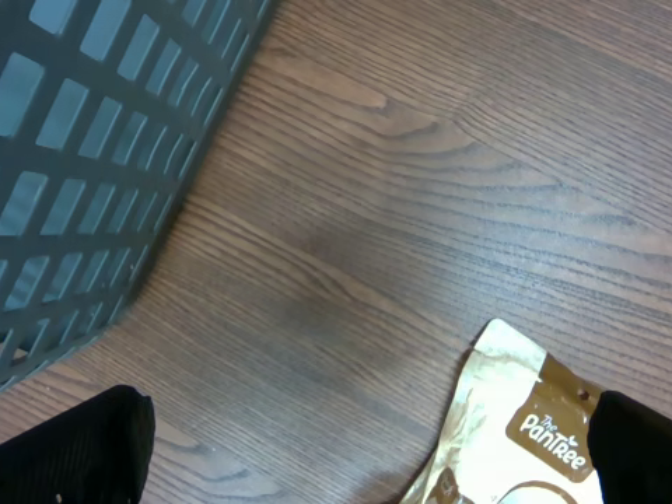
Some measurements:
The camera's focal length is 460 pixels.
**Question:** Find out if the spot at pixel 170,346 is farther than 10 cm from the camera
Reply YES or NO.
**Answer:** YES.

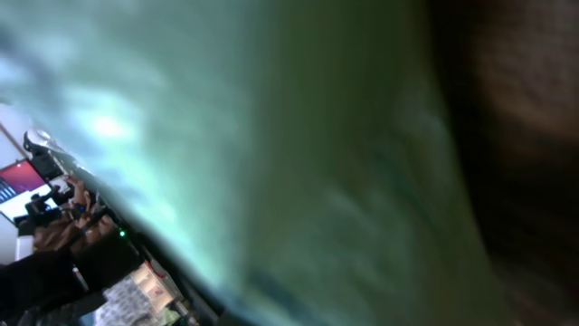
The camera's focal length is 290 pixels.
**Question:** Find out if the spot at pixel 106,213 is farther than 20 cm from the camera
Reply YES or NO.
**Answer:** YES.

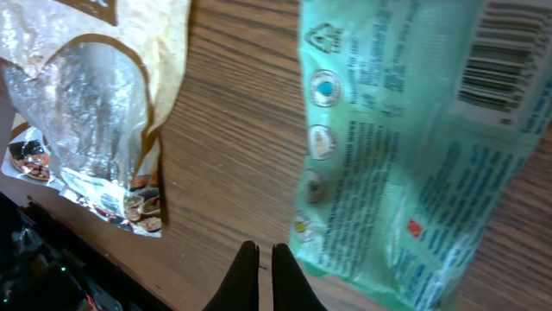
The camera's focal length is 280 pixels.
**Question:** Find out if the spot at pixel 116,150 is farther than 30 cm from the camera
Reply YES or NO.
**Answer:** NO.

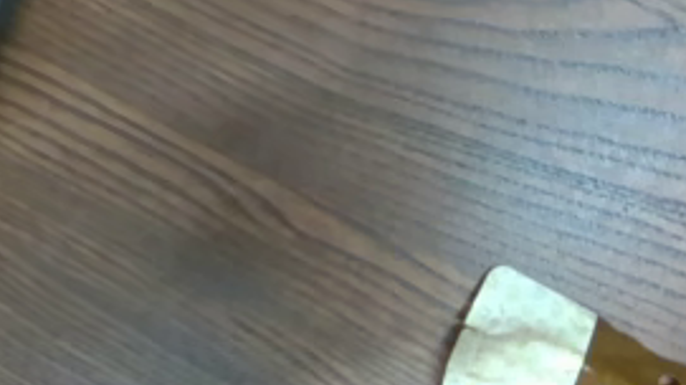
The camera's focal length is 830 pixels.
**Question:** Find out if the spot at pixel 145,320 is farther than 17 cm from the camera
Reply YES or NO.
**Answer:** YES.

